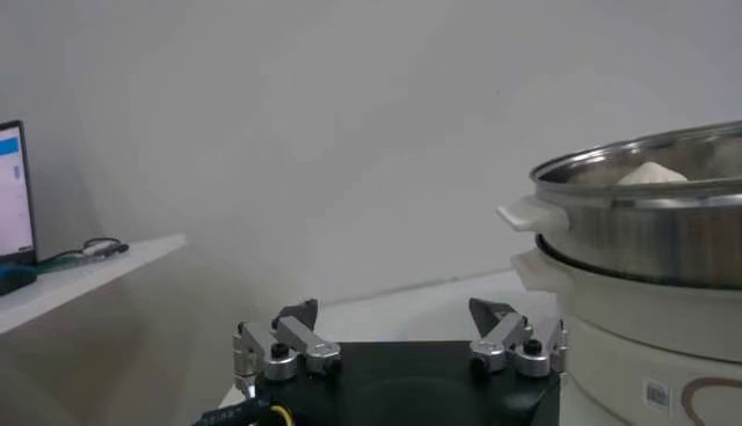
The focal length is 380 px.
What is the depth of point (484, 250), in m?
0.711
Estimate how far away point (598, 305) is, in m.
0.301
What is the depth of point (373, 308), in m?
0.684
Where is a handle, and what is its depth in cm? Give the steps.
Position in the image: (535, 214)
Edges: (500, 214), (566, 214)
Size in the image = 566 - 500 = 66 px
True size ≈ 6.0 cm
Distance = focal length * true size / size in the image = 380 * 6.0 / 66 = 34.5 cm
